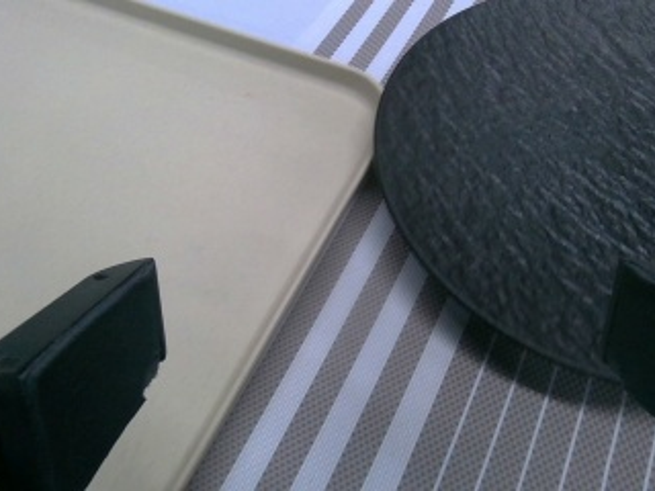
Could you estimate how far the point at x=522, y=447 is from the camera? 0.163 m.
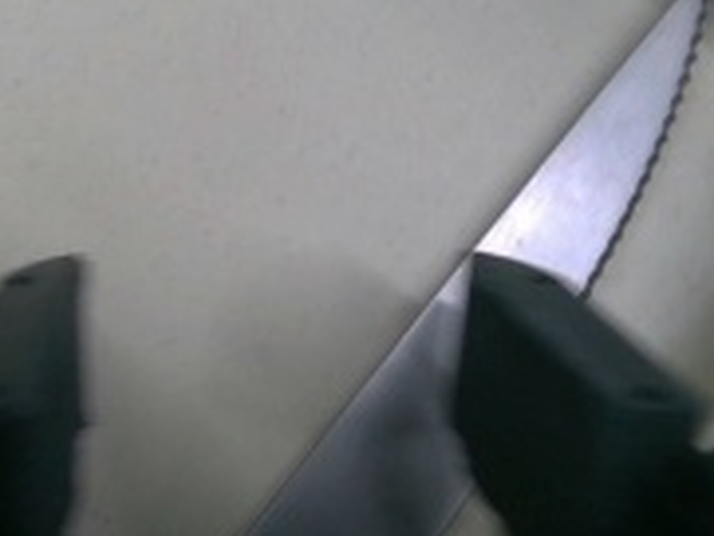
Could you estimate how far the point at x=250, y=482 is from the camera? 0.126 m.
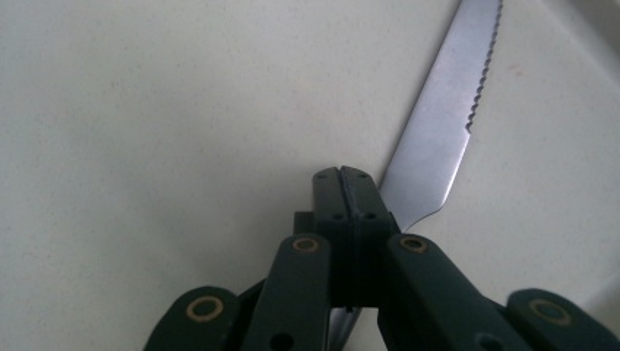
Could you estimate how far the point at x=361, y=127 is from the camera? 0.111 m.
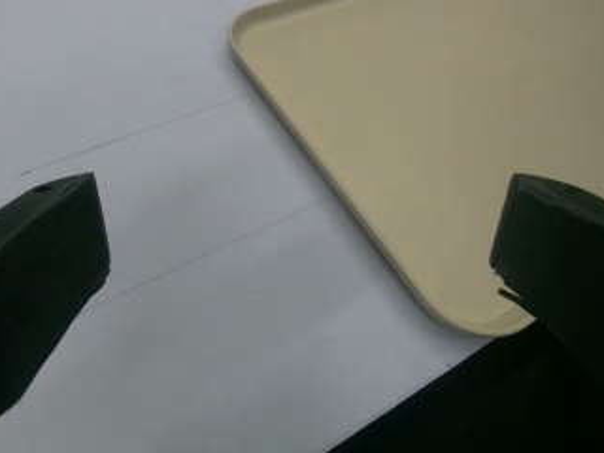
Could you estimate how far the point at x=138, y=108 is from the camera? 0.245 m.
